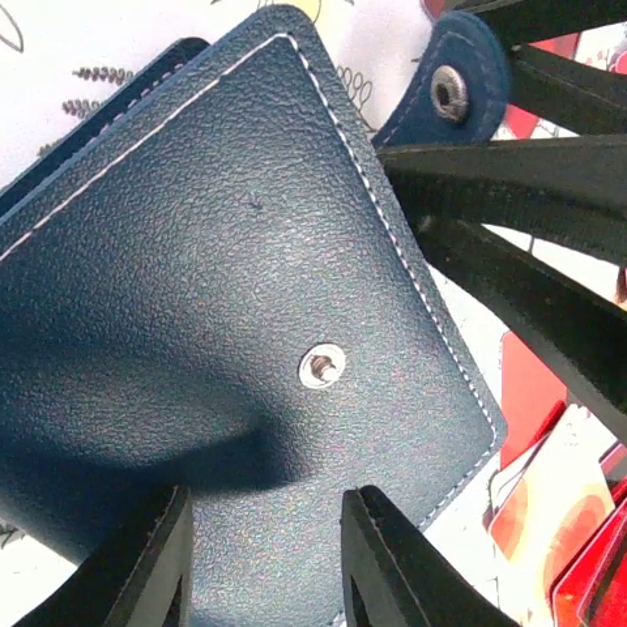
Q: Break down the path from the hand to the leather @ (x=465, y=46) into its three gripper-frame parts. (in centimeters)
A: 3 centimeters to the right; 7 centimeters up; 4 centimeters forward.
Q: TCP to the metal snap stud @ (x=323, y=362), side/vertical/depth components? (in centimeters)
A: 1 centimeter to the right; 3 centimeters up; 1 centimeter forward.
